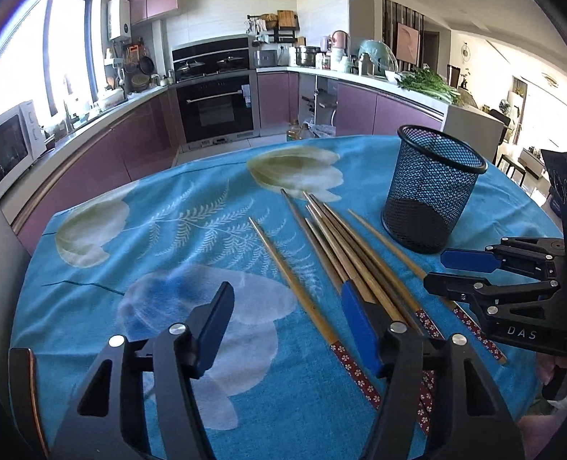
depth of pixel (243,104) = 2.025 m
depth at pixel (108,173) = 0.686 m
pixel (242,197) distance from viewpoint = 0.249 m
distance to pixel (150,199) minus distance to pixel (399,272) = 0.074 m
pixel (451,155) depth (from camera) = 0.171 m
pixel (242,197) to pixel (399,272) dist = 0.181 m
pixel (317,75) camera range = 1.405 m
